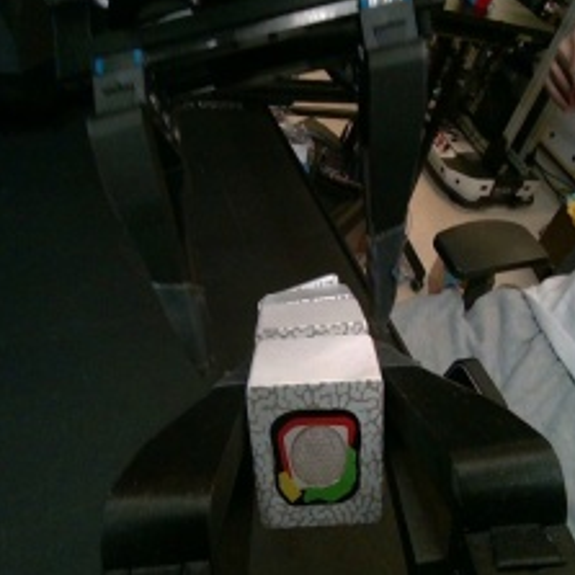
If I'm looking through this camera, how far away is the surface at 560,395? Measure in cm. 39.1 cm.
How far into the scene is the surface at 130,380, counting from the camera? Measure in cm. 30.3 cm.
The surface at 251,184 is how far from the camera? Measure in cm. 46.7 cm.
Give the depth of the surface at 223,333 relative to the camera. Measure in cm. 34.5 cm.
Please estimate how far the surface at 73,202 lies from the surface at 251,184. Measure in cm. 18.1 cm.
